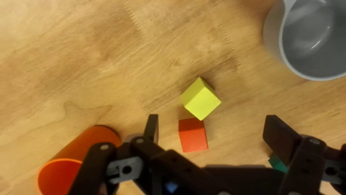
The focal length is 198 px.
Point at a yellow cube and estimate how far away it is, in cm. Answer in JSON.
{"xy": [202, 103], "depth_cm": 22.2}
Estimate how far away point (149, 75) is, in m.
0.246
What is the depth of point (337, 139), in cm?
26.8
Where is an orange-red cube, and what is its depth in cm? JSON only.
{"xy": [193, 138], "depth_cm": 24.5}
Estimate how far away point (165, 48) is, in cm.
23.2
